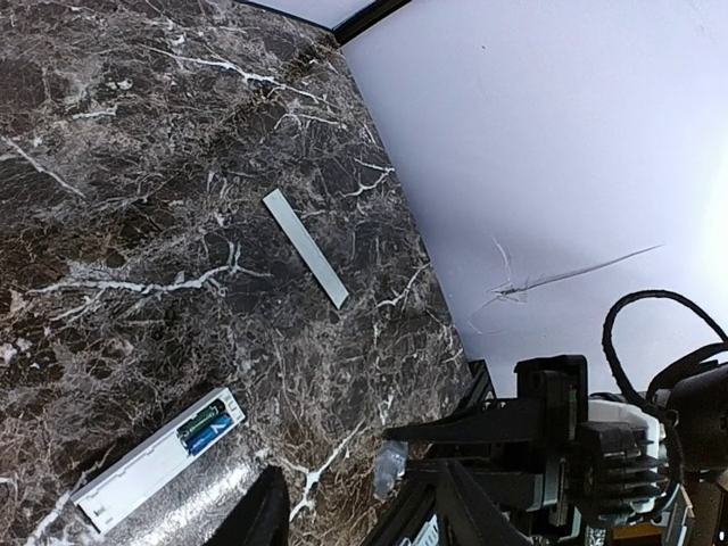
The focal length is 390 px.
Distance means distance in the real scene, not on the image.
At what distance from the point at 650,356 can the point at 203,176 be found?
2.517ft

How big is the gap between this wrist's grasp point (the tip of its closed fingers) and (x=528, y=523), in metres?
0.141

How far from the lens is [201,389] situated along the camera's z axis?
0.956 feet

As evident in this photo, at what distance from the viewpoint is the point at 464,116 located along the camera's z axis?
2.116ft

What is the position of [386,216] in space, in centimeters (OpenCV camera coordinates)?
(4.9, -8.9, 59.7)

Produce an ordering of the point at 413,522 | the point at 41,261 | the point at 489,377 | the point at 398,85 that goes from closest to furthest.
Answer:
the point at 41,261 < the point at 413,522 < the point at 398,85 < the point at 489,377

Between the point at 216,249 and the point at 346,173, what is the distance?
25.9cm

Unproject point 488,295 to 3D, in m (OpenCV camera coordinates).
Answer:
(0.255, 0.039, 0.714)

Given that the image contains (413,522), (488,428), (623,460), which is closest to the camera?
(623,460)

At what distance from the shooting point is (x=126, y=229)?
27.4cm

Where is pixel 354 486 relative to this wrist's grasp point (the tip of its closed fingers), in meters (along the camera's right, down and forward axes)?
(-0.003, 0.178, 0.294)

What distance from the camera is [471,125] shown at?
64.3 cm

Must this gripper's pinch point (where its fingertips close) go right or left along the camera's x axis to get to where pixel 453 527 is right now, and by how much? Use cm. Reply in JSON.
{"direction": "right", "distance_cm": 2.1}

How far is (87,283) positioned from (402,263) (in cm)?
44.4

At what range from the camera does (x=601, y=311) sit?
600 mm

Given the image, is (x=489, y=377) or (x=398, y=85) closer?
(x=398, y=85)

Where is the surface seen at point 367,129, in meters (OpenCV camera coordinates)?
(0.023, -0.247, 0.632)

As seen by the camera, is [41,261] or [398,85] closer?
[41,261]

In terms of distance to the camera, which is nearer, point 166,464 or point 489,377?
point 166,464

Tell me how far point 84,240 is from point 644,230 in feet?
2.440

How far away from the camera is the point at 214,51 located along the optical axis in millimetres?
395

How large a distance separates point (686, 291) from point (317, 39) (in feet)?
2.541

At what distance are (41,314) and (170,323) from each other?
4.13 inches

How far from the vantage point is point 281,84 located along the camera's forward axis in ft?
1.572

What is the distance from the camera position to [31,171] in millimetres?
215

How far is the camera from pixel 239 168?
38.6 cm

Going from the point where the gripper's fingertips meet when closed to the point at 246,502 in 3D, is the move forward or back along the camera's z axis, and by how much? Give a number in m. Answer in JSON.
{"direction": "back", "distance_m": 0.021}
